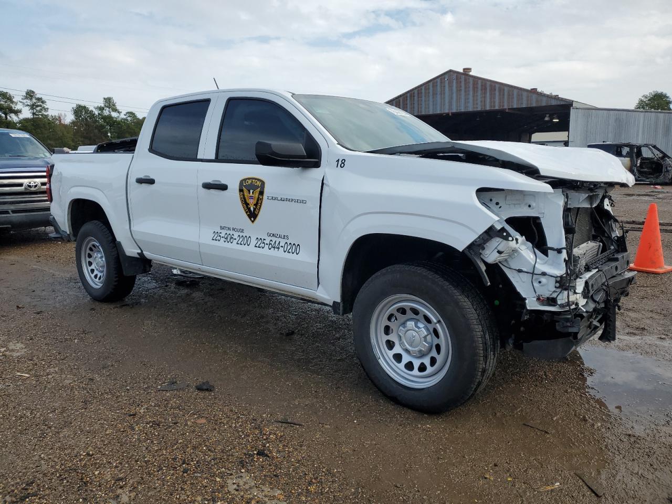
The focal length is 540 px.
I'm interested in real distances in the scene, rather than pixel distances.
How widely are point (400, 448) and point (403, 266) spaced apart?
40.8 inches

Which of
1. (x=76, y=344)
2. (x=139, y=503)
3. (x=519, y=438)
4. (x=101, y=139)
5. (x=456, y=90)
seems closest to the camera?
(x=139, y=503)

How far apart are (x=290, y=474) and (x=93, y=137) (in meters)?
78.8

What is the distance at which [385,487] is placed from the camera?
2.59 m

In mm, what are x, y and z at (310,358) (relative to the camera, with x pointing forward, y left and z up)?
(4234, 201, -840)

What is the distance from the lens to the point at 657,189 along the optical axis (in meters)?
18.1

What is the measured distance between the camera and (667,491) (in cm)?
253

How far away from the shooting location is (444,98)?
26219mm

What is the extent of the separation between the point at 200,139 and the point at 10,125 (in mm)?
54913

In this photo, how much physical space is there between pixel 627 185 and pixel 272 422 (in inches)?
112

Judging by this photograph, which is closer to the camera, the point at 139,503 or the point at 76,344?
the point at 139,503

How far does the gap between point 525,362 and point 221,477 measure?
248 centimetres

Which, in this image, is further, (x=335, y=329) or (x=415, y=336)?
(x=335, y=329)

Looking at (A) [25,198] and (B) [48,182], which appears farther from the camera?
(A) [25,198]

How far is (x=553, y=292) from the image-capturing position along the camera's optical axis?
9.27 feet

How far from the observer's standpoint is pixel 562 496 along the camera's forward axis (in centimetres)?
250

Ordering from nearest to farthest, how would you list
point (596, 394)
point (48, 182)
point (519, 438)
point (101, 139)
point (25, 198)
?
point (519, 438) < point (596, 394) < point (48, 182) < point (25, 198) < point (101, 139)

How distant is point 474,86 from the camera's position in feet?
82.3

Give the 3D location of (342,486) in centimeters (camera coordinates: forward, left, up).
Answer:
(259, -3, -114)

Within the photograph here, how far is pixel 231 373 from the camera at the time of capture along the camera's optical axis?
395 centimetres

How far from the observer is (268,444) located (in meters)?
2.95

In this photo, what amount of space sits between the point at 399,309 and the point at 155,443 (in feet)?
5.29

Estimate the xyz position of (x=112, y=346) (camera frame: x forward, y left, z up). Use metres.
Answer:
(4.48, 1.87, -0.79)
